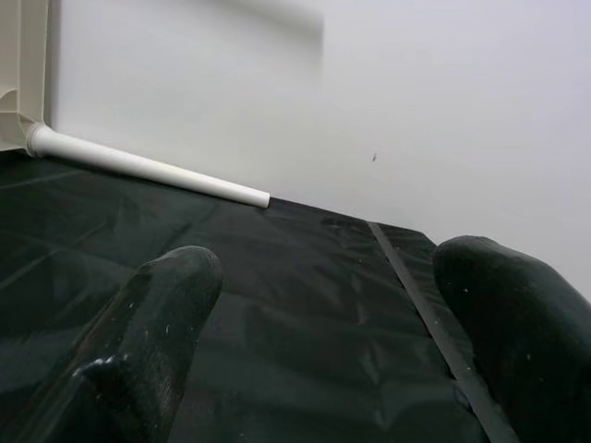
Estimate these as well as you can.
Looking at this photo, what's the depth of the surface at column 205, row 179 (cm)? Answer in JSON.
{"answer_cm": 58.5}
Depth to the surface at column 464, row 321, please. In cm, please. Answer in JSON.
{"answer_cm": 8.9}
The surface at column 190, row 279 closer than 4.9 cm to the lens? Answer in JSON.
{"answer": false}
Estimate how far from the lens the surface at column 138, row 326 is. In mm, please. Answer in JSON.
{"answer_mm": 61}
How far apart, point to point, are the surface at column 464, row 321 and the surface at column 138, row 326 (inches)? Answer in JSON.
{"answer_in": 2.8}
